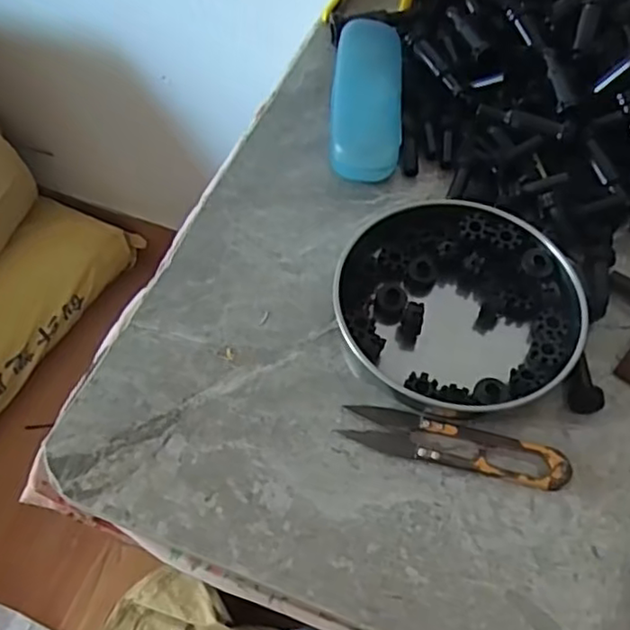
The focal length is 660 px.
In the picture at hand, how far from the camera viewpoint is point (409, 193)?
460mm

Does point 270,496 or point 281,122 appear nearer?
point 270,496

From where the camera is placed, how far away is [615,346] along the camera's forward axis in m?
0.40

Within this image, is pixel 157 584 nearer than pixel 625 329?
No

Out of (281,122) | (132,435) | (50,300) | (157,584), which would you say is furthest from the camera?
(50,300)

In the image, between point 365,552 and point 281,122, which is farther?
point 281,122

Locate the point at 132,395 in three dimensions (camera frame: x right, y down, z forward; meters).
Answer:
(-0.100, 0.044, 0.365)

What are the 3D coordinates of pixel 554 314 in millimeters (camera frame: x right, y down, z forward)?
(140, 0, 387)

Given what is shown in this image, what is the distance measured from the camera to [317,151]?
0.48 meters

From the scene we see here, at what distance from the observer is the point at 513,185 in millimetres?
449

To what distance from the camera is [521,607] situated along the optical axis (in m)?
0.31

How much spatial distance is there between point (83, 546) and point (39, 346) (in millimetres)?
360

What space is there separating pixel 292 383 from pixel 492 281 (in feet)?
0.45

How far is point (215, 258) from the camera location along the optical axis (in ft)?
1.37

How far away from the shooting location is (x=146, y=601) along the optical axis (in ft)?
3.30

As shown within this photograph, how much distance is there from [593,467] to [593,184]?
0.670ft

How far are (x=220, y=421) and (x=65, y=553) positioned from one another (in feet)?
2.79

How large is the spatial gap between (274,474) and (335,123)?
244 millimetres

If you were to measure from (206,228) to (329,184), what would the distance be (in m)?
0.09

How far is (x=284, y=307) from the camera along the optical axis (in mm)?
400

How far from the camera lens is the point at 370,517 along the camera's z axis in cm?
33.3

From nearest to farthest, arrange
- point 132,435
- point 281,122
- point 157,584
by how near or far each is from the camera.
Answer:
point 132,435 < point 281,122 < point 157,584

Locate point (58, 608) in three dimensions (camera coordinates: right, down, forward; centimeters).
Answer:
(-39.3, 45.1, 101.8)
